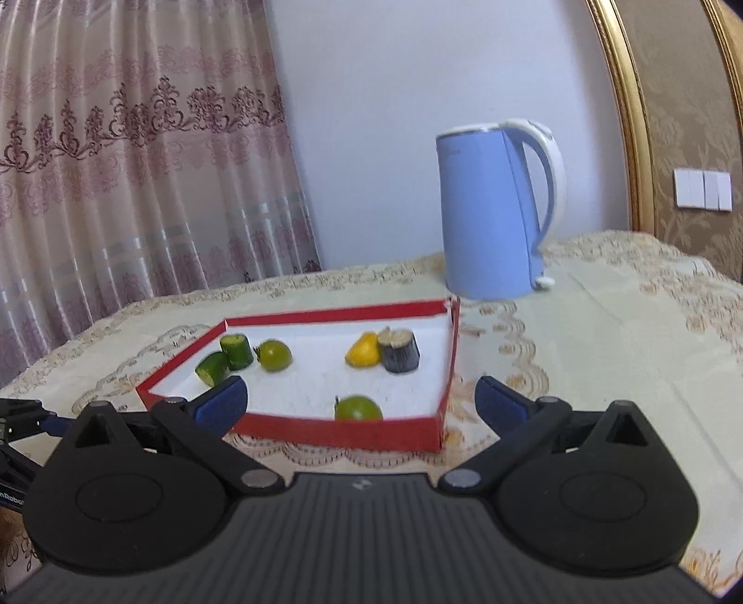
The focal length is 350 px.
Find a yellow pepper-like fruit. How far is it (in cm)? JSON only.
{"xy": [365, 353], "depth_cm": 33.1}
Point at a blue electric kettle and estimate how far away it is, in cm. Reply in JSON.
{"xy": [493, 235], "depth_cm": 41.7}
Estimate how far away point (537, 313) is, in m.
0.372
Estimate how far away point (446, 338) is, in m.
0.357
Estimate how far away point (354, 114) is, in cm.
117.7
